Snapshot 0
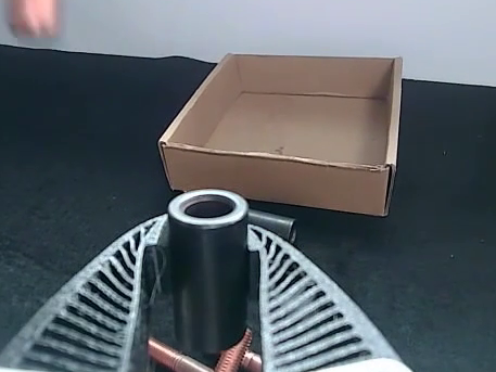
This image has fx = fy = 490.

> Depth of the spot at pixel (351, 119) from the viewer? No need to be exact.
43 centimetres
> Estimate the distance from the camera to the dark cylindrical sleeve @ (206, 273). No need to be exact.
12 centimetres
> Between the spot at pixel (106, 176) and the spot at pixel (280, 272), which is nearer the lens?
the spot at pixel (280, 272)
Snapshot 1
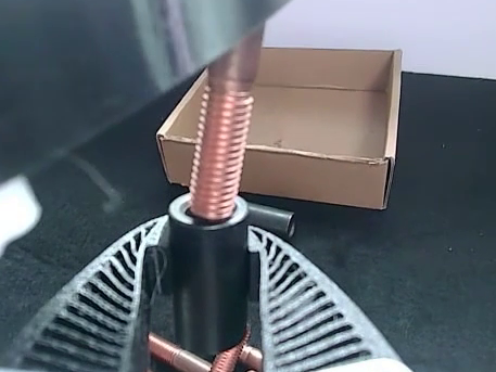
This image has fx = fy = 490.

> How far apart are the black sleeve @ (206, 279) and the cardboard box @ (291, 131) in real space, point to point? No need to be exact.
31 centimetres
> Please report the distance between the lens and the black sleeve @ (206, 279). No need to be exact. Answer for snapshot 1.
12 centimetres
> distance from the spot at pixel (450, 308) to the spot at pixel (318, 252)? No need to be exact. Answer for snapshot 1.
8 centimetres
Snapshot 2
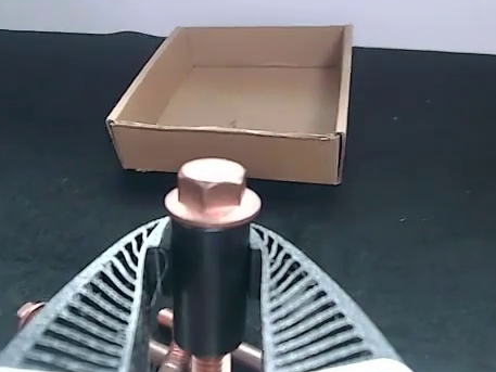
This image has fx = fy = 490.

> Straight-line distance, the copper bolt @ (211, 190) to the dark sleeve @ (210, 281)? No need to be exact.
2 centimetres
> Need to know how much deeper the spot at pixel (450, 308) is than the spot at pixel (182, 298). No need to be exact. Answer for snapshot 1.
14 centimetres
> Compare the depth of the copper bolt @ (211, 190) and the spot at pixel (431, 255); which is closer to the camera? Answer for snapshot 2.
the copper bolt @ (211, 190)
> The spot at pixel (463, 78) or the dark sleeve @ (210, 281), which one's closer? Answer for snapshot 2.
the dark sleeve @ (210, 281)
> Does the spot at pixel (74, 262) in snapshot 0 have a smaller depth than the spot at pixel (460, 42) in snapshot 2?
yep
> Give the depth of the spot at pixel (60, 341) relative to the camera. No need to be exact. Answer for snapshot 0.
9 centimetres
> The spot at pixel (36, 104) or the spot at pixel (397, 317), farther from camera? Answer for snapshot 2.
the spot at pixel (36, 104)
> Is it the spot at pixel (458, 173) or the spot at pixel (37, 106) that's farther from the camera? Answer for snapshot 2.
the spot at pixel (37, 106)
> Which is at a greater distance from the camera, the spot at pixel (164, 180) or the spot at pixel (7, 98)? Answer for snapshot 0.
the spot at pixel (7, 98)
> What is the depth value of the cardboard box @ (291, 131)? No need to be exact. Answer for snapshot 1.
42 centimetres
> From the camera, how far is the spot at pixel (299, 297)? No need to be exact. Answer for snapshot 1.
10 centimetres
